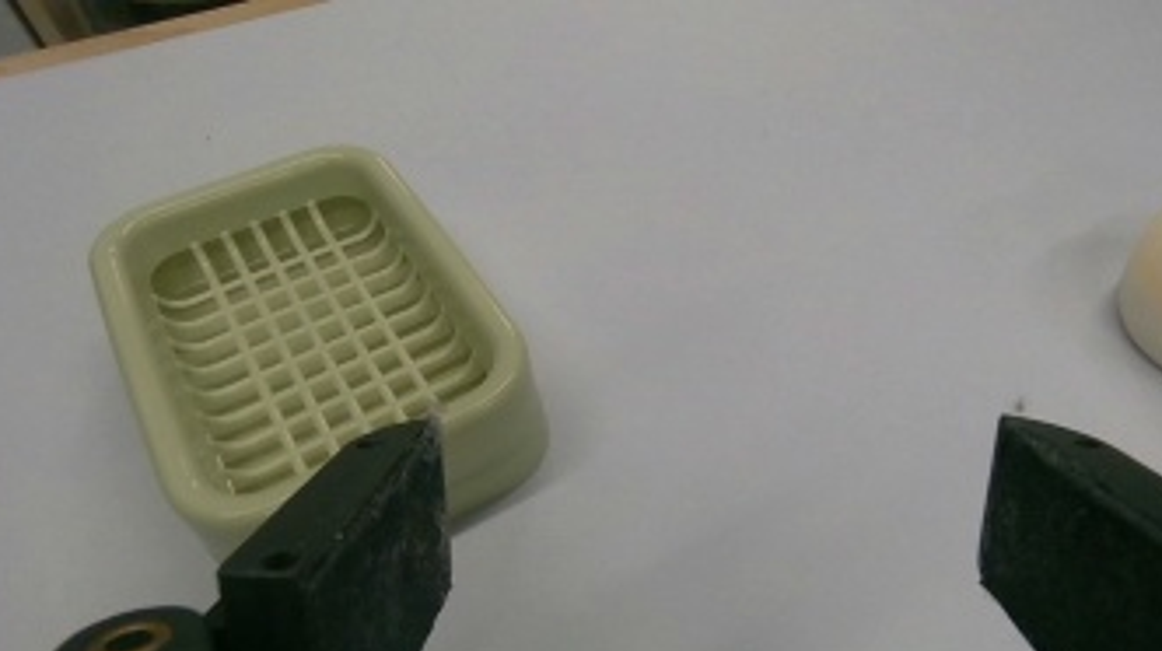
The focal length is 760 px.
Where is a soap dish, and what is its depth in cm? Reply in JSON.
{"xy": [309, 327], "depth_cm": 20.6}
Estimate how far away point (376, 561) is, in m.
0.08
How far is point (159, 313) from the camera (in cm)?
20.5
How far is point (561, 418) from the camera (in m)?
0.21
